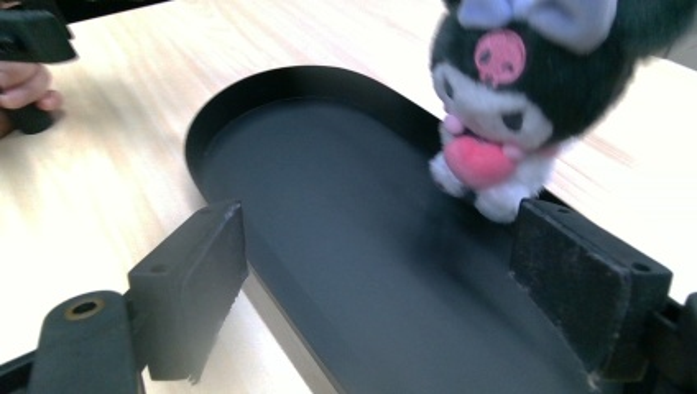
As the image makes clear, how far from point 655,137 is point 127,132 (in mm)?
418

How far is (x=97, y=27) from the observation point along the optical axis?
0.38 m

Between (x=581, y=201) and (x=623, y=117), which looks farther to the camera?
(x=623, y=117)

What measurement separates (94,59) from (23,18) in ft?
0.66

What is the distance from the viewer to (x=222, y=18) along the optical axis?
0.39 m

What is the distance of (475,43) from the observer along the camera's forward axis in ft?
0.48

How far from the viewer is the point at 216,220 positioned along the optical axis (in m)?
0.09

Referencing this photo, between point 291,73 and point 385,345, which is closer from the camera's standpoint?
point 385,345

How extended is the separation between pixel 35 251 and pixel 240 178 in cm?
12.3

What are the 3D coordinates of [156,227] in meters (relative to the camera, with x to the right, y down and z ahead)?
(-0.117, 0.019, 0.218)

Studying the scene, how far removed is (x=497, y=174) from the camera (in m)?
0.17

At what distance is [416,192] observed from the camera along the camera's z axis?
0.778 feet

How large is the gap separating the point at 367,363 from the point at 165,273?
0.13 metres

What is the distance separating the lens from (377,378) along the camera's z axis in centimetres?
16.6

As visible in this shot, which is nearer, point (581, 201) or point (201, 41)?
point (581, 201)

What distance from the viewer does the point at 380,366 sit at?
0.557ft

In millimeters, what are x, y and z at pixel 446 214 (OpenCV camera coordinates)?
(62, 11, 226)
